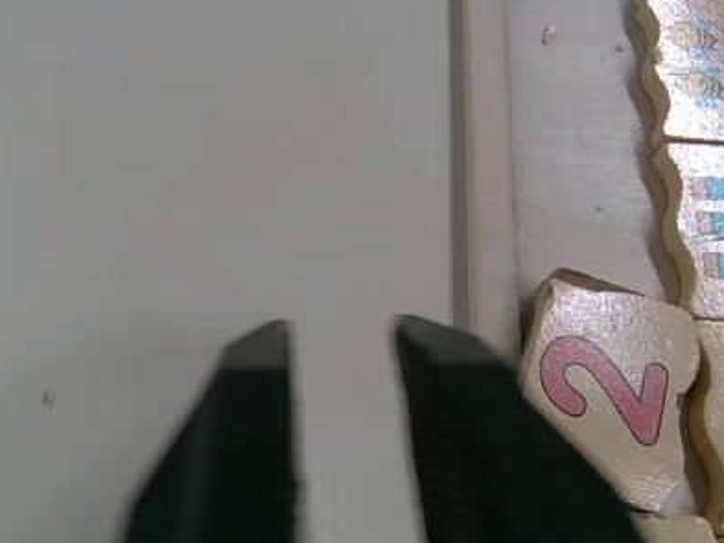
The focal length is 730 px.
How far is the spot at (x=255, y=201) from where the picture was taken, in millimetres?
~141 mm.

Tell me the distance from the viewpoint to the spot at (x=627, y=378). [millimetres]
~130 mm.

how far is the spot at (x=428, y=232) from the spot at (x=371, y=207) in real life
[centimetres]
~1.2 cm.

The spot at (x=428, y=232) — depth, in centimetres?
~14.1 cm.

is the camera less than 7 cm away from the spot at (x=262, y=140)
No.

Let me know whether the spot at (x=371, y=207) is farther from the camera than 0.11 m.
Yes.

